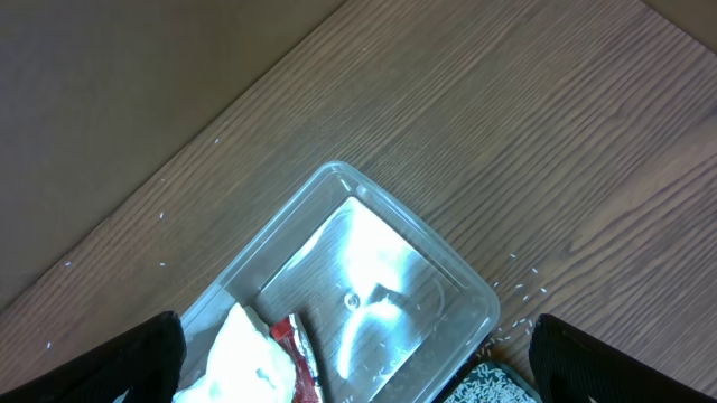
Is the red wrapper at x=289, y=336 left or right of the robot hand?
Left
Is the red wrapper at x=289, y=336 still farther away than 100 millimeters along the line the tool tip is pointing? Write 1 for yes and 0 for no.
1
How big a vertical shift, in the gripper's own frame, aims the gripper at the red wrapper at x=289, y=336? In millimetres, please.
200 millimeters down
